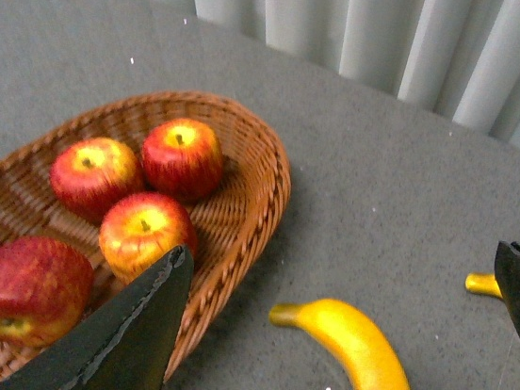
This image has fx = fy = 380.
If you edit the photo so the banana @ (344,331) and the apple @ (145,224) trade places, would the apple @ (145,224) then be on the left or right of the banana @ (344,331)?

right

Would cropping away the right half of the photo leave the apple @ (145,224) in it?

yes

